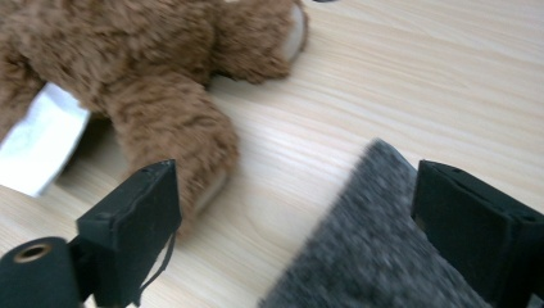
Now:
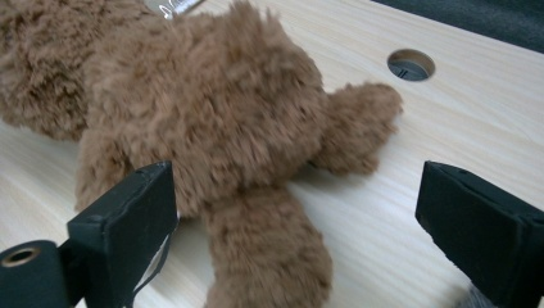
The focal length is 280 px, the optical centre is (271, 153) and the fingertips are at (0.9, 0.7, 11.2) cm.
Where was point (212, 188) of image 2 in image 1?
[105, 65]
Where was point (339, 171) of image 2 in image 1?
[252, 74]
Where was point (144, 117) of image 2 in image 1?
[26, 2]
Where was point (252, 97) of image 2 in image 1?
out of view
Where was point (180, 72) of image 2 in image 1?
out of view
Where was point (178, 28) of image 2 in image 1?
out of view
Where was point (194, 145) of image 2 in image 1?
[75, 17]
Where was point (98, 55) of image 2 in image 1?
out of view
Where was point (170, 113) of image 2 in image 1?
out of view
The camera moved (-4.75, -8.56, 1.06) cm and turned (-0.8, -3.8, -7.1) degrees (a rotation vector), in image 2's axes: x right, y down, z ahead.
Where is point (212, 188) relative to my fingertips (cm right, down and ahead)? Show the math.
Match in image 1: (105, 65)
Lens distortion: small
Without the rotation = (105, 65) rotated by (0.8, 3.8, 7.1) degrees = (140, 46)
Parallax in y = 46 - 188 = -142 px
Pixels from centre = 46 - 153 = -107 px
Depth = (focal length × move down - pixels from centre × move ahead) / parallax = (280 × (-8.56) - (-107) × 1.06) / (-142) = (-2396.8 - (-113.42)) / (-142) = -2283.38 / (-142) = 16.1 cm
Right of the camera = (x - centre x) × depth / focal length = (212 - 271) × 16.1 / 280 = -3.4 cm
Down from the camera = (y - centre y) × depth / focal length = (188 - 153) × 16.1 / 280 = 2.0 cm
From the fingertips = (right, down, depth) - fingertips = (-3.4, 2.0, 16.1) - (0.9, 0.7, 11.2) = (-4.3, 1.3, 4.9) cm
If I closed now, would that point be between the fingertips? no
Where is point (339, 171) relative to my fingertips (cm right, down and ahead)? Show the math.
Match in image 1: (252, 74)
Lens distortion: small
Without the rotation = (252, 74) rotated by (0.8, 3.8, 7.1) degrees = (281, 69)
Parallax in y = 69 - 171 = -102 px
Pixels from centre = 69 - 153 = -84 px
Depth = (focal length × move down - pixels from centre × move ahead) / parallax = (280 × (-8.56) - (-84) × 1.06) / (-102) = (-2396.8 - (-89.04)) / (-102) = -2307.76 / (-102) = 22.6 cm
Right of the camera = (x - centre x) × depth / focal length = (339 - 271) × 22.6 / 280 = 5.5 cm
Down from the camera = (y - centre y) × depth / focal length = (171 - 153) × 22.6 / 280 = 1.5 cm
From the fingertips = (right, down, depth) - fingertips = (5.5, 1.5, 22.6) - (0.9, 0.7, 11.2) = (4.6, 0.8, 11.4) cm
If I closed now, would that point be between the fingertips? no
